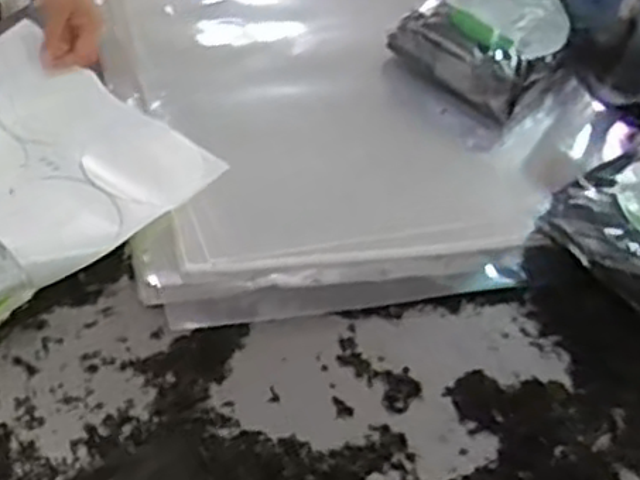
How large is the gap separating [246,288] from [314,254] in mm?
103

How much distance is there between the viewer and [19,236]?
86.9 centimetres

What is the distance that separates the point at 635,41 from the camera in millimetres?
1130

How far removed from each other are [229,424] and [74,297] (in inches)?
8.34

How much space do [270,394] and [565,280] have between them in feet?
1.200

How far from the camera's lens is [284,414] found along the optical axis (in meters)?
0.808

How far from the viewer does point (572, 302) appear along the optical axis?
997mm

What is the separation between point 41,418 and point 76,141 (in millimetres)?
350

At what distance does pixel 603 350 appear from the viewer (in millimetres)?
997

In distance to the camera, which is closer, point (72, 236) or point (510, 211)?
point (72, 236)

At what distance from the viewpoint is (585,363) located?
895 millimetres

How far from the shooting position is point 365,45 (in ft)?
3.832

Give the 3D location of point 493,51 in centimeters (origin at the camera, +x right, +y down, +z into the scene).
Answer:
(20.0, -22.2, 110.2)

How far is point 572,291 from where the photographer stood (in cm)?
99.0

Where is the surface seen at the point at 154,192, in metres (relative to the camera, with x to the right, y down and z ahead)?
(-0.180, -0.050, 0.929)

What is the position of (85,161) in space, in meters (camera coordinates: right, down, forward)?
(-0.263, -0.087, 0.955)

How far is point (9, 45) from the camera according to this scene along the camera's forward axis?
1046 mm

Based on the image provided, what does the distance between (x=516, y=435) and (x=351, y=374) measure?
0.162m

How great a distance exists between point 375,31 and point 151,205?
41.6cm
